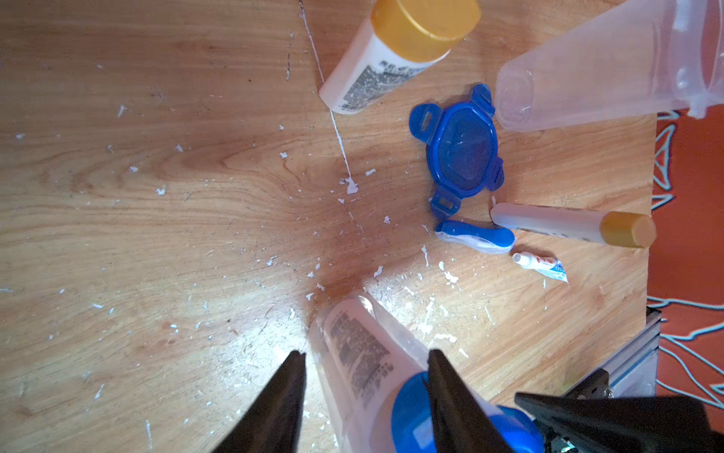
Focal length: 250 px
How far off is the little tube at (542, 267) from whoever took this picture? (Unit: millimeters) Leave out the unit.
301
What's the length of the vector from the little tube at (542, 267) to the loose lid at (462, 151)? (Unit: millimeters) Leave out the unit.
170
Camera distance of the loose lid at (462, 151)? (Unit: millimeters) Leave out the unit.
247
